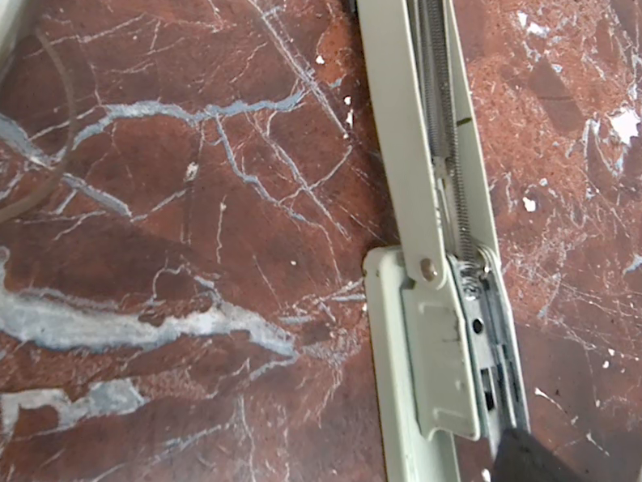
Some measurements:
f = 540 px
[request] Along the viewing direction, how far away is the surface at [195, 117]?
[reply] 150mm
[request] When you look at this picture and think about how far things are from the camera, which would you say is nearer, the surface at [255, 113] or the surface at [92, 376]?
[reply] the surface at [92, 376]
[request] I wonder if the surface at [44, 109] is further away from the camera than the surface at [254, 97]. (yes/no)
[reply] no
